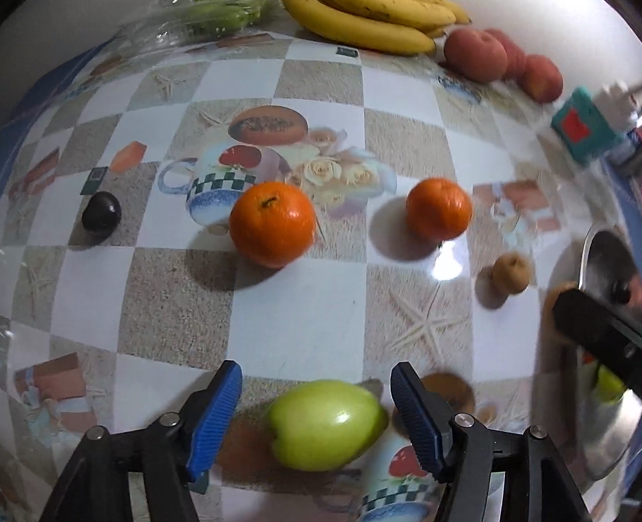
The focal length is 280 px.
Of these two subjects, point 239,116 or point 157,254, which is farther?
point 239,116

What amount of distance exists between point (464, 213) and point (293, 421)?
0.13m

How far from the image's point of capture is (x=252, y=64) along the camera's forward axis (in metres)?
0.19

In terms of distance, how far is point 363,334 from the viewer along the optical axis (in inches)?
5.16

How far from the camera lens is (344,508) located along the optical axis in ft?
0.32

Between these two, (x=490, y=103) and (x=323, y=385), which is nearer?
(x=323, y=385)

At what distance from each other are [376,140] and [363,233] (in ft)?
0.24

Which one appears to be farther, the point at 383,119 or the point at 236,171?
the point at 383,119

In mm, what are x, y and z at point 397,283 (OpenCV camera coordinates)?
(40, 11, 141)

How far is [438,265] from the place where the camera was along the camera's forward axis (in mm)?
147

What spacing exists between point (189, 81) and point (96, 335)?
0.684 ft

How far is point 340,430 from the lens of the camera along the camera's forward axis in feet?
0.29

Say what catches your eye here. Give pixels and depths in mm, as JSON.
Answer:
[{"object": "green fruit", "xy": [327, 424], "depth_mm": 90}, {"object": "small brown fruit", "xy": [510, 273], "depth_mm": 130}, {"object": "dark fruit", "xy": [102, 212], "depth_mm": 120}]

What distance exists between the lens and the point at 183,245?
137 millimetres

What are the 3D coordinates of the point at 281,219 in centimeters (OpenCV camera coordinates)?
(-1.6, -1.7, 11.2)

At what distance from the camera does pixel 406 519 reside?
9.7cm

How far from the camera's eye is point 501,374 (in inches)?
5.13

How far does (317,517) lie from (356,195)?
18.1 cm
